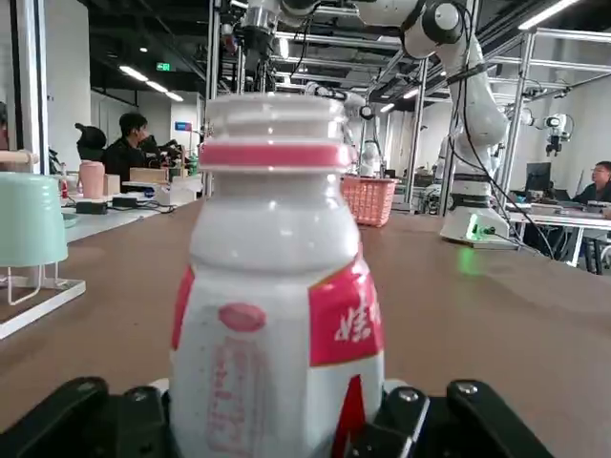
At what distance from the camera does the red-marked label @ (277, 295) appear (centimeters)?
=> 8.2 centimeters
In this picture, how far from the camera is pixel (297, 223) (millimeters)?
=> 85 millimeters
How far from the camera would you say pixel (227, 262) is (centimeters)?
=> 8.4 centimeters
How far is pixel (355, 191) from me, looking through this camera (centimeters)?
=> 134.0 centimeters
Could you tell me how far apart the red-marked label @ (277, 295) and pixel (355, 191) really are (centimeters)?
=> 128.3 centimeters
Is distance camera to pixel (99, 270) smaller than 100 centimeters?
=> yes
